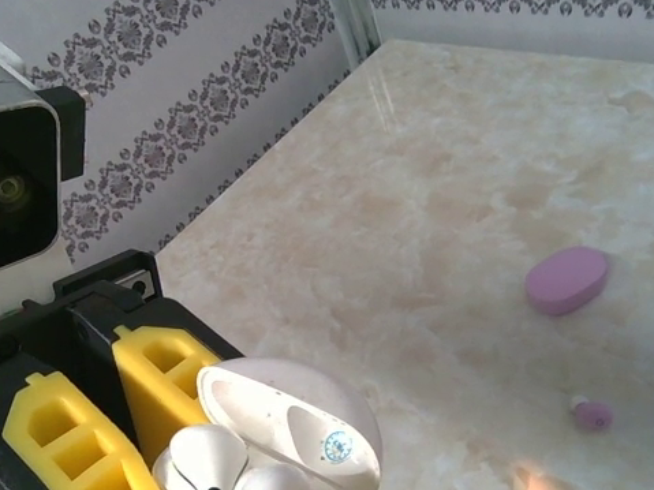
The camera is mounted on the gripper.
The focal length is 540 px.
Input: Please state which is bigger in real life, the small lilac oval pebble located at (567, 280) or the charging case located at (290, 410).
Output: the small lilac oval pebble
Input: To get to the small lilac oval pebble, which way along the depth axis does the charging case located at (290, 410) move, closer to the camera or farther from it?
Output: farther
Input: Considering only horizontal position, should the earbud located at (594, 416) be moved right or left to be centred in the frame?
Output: left
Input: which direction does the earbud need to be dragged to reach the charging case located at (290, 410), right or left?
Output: left
